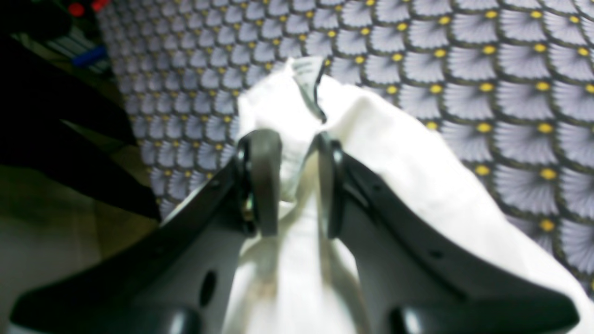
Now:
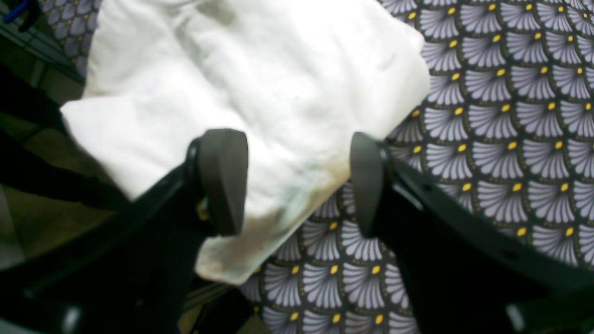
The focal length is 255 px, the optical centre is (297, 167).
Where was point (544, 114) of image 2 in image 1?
out of view
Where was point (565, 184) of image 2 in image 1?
out of view
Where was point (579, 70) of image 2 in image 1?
out of view
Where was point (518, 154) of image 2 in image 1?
out of view
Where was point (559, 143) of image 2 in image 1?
out of view
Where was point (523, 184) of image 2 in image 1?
out of view
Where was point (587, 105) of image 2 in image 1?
out of view
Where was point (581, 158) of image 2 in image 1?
out of view
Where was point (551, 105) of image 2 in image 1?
out of view
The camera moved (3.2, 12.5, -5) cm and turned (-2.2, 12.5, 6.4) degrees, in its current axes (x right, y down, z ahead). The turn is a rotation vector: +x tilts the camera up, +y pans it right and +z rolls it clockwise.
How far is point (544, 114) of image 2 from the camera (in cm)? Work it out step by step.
In image 1: out of view, so can't triangulate
Depth by eye ≈ 16.3 cm
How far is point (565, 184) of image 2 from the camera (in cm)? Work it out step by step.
In image 1: out of view, so can't triangulate
Depth by eye ≈ 15.3 cm
